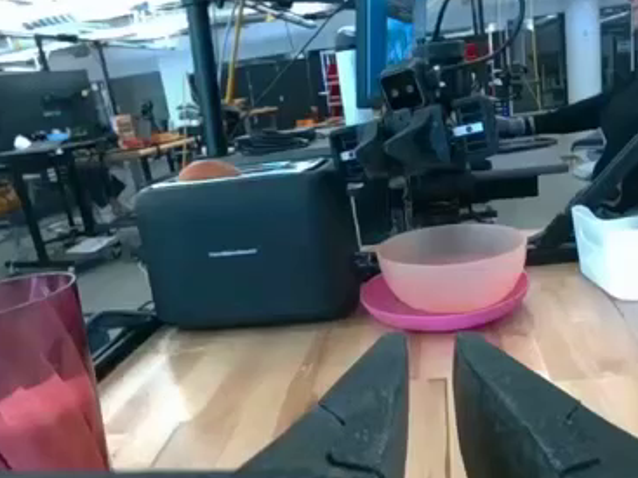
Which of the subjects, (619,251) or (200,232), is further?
(200,232)

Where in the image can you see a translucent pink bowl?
(452,265)

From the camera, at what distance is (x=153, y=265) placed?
676 mm

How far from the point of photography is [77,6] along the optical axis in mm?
4908

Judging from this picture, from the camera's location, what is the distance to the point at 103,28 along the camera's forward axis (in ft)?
16.272

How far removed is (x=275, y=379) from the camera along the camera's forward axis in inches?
21.57

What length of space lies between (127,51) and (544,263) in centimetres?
496.4

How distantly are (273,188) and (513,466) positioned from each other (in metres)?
0.560

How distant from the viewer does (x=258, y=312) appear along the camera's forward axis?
0.659 meters

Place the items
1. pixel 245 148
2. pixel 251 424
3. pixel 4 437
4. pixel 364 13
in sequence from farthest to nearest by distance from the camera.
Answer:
pixel 245 148, pixel 364 13, pixel 251 424, pixel 4 437

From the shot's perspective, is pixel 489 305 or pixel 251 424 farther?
pixel 489 305

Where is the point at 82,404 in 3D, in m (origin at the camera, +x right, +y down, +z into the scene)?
(-0.162, 0.115, 0.403)

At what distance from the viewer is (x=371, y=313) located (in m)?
0.623

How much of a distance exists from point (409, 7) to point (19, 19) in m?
4.714

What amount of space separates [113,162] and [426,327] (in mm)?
4407

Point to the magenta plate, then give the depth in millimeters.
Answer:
[400,306], 625 millimeters

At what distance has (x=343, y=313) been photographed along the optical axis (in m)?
0.660

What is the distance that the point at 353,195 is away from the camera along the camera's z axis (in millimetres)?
713

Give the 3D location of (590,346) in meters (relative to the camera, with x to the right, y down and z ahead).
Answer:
(0.253, 0.101, 0.499)
